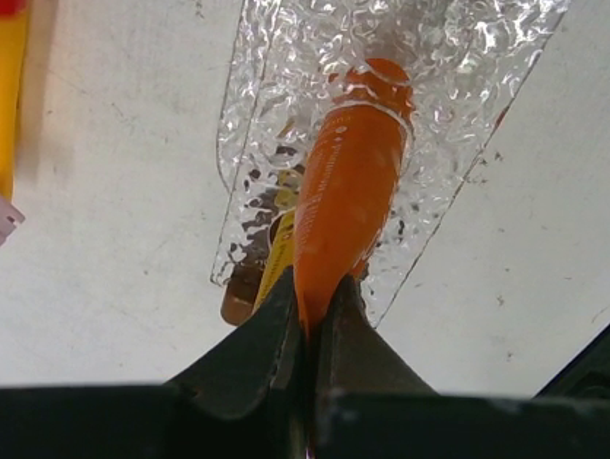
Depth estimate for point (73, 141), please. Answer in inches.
11.9 inches
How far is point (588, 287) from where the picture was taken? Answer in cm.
31.2 centimeters
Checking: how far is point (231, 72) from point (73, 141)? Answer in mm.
100 millimeters
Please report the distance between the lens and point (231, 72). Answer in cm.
25.9 centimeters
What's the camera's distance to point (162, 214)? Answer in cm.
32.7 centimeters
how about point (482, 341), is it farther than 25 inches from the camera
no
